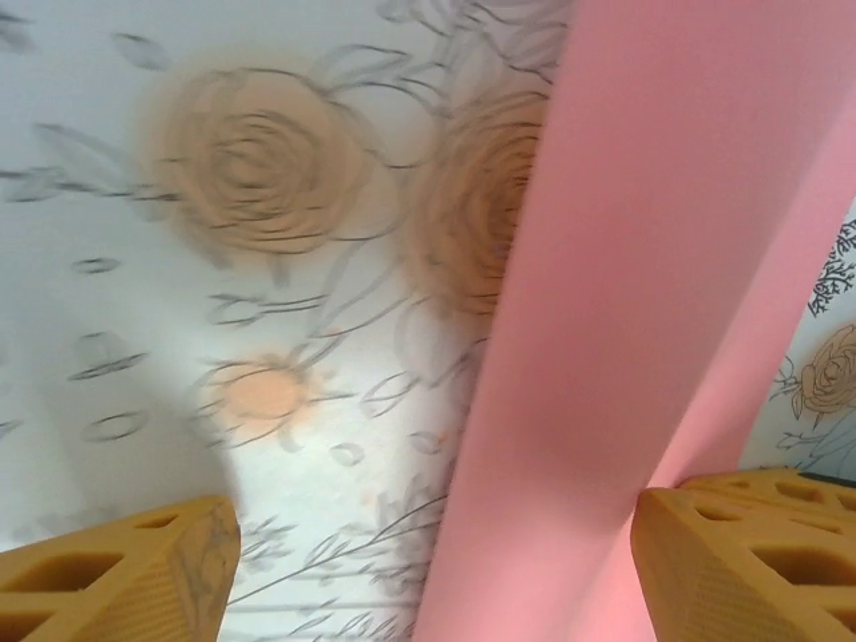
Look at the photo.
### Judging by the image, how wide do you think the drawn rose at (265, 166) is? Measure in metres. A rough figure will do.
About 0.03 m.

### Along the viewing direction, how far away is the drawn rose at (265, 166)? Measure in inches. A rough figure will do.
Close to 3 in.

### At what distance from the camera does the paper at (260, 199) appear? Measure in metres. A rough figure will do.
The paper at (260, 199) sits about 0.08 m away.

